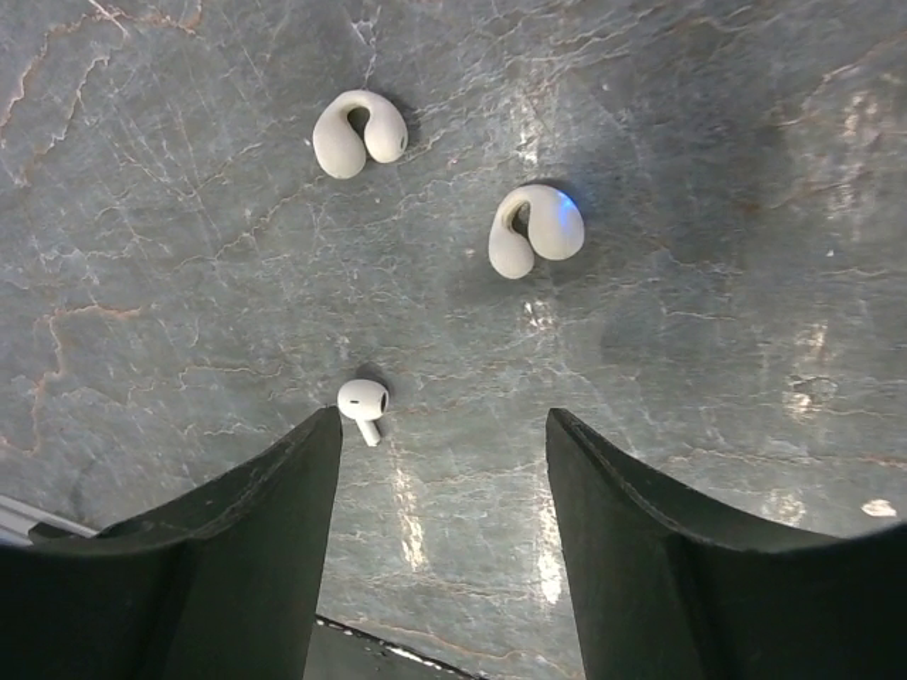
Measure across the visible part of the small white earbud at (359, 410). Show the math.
Real size ≈ 1.6 cm
Opposite edges: (339, 406), (381, 415)
Size in the image = sqrt((381 - 339)^2 + (415 - 406)^2) = 43 px
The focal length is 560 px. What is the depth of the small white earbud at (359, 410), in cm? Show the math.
Distance from the camera = focal length * real size / size in the image = 560 * 1.6 / 43 = 20.8 cm
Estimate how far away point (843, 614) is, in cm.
4.2
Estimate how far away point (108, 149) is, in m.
0.21
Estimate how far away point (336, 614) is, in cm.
30.2
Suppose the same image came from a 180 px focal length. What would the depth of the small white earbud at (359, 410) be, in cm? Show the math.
Distance from the camera = focal length * real size / size in the image = 180 * 1.6 / 43 = 6.7 cm
